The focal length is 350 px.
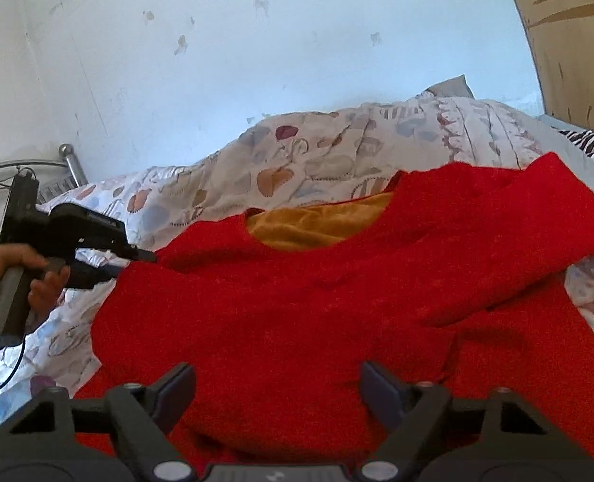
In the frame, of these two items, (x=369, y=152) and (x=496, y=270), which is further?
(x=369, y=152)

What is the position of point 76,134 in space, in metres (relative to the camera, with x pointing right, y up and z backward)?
(-1.226, 0.645, -1.661)

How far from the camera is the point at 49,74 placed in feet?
4.991

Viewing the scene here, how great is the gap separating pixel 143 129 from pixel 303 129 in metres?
1.258

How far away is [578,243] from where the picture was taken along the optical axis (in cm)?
16.8

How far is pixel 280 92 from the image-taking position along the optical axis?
4.460 feet

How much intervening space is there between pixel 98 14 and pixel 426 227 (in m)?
1.921

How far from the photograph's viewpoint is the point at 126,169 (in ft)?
5.541

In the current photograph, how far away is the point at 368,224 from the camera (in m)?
0.331

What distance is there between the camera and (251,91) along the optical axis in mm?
1383

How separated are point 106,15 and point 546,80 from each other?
6.416 feet

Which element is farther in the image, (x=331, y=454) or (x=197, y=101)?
(x=197, y=101)

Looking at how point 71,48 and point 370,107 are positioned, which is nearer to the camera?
point 370,107

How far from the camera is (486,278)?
7.12 inches

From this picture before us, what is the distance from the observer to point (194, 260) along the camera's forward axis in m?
0.366

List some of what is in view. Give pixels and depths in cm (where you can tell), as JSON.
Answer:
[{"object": "red sweater", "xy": [321, 316]}, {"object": "white wall", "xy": [226, 49], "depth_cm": 132.1}]

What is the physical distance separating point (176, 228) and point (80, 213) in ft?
0.770

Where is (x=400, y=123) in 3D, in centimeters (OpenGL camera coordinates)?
(17.3, 20.0, -55.6)
